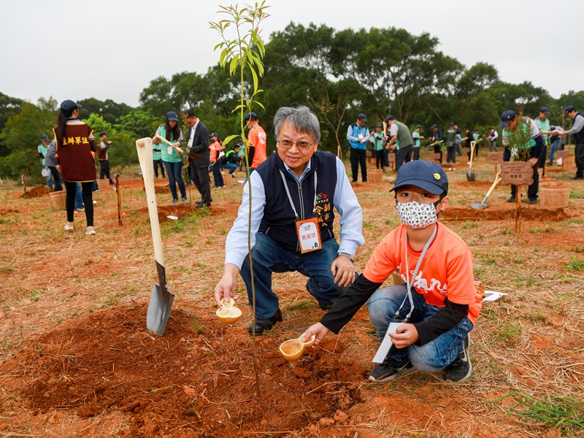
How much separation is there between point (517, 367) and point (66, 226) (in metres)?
6.60

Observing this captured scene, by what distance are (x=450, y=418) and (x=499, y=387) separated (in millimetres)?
403

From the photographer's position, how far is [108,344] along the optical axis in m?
2.61

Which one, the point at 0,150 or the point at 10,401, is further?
the point at 0,150

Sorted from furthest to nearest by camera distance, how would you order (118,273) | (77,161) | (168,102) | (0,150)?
(168,102)
(0,150)
(77,161)
(118,273)

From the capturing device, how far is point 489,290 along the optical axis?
339 cm

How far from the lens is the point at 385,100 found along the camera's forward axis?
28.9 m

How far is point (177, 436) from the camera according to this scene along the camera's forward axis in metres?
1.80

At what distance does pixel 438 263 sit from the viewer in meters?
2.02

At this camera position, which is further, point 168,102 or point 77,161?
point 168,102

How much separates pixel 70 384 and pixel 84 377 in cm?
7

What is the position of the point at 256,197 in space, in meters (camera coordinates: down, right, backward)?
(-0.14, -0.24, -2.69)

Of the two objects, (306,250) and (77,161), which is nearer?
(306,250)

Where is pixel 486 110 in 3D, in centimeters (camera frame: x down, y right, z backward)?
(-786, 1411, -2913)

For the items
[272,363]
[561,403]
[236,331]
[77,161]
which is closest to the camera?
[561,403]

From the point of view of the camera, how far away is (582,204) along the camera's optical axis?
6688 mm

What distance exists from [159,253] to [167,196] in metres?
8.49

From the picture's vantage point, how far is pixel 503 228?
5.37 metres

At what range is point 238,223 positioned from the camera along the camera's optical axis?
98.8 inches

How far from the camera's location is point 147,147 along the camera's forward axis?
2514 mm

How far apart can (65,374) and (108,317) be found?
70cm

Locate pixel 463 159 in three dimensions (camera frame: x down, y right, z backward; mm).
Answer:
(-3285, 9493, -22192)

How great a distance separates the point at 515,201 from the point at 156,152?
7.35 m
